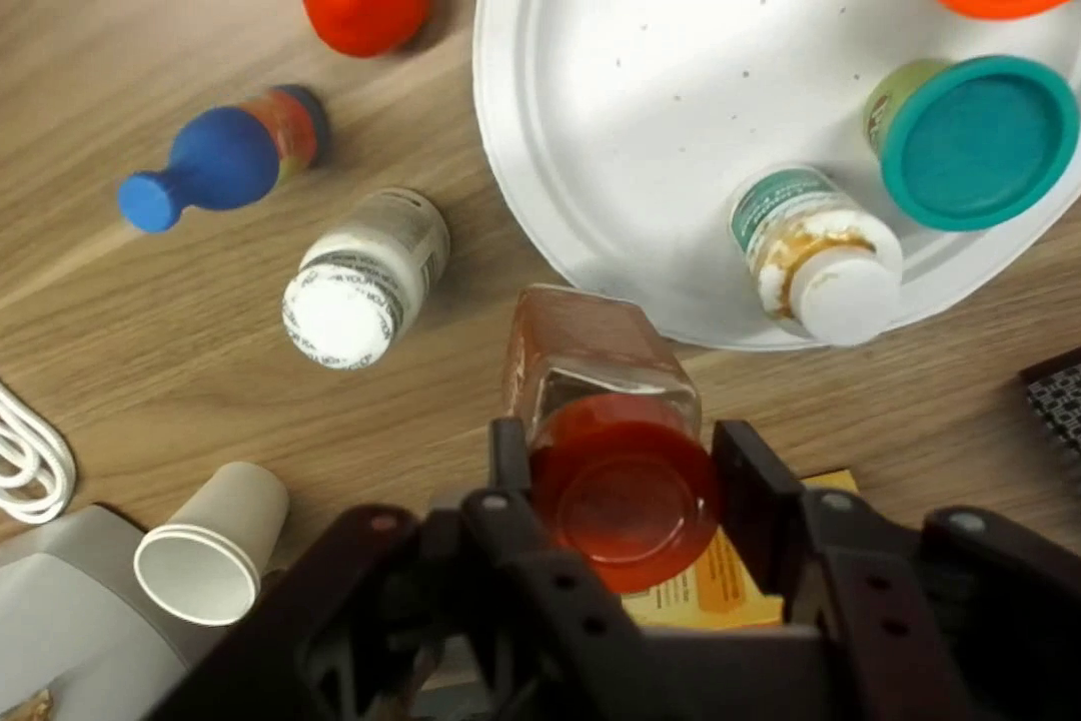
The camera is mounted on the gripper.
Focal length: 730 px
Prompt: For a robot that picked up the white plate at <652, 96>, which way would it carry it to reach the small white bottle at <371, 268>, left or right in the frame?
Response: Left.

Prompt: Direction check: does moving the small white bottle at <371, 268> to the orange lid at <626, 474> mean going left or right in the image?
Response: Right.

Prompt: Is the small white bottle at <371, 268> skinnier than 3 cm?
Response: No.

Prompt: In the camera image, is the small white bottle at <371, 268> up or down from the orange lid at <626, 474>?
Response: Up.

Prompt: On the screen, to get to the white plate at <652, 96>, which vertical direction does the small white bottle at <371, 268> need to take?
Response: Up.

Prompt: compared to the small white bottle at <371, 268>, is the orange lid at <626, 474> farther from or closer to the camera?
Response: Closer.

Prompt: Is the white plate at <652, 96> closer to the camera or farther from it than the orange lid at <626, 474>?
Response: Farther.

